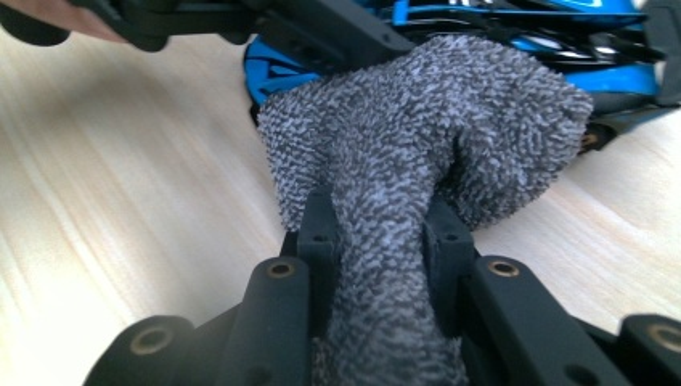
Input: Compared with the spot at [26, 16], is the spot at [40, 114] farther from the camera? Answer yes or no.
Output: Yes
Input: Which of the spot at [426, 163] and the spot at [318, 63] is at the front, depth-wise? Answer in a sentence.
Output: The spot at [426, 163] is closer to the camera.
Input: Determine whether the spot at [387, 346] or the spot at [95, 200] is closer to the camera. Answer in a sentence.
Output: I'd say the spot at [387, 346].
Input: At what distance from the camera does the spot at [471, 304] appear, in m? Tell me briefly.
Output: Looks like 0.06 metres.
